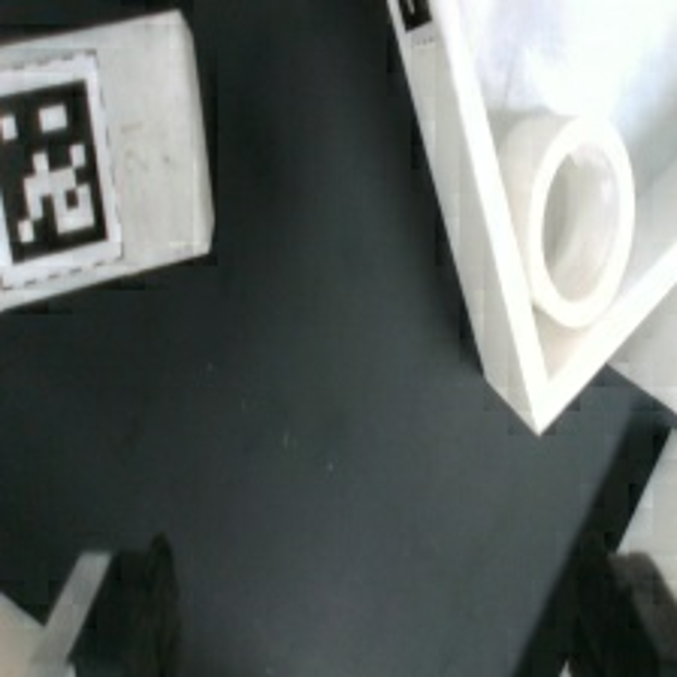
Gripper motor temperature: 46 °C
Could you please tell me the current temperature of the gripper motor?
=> The gripper motor temperature is 46 °C.
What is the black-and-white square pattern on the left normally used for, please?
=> It is a fiducial marker, normally used to help a camera identify an object and work out its position and orientation.
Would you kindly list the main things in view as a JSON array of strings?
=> ["pale block with a black-and-white marker", "white open-topped container", "white ring-shaped object", "dark flat surface", "gripper fingers"]
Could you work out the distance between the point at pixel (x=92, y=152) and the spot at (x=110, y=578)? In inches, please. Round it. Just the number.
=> 2
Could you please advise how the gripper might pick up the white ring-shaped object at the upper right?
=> Lower the gripper carefully between the surrounding walls and grasp the ring gently by its rim or outer sides.
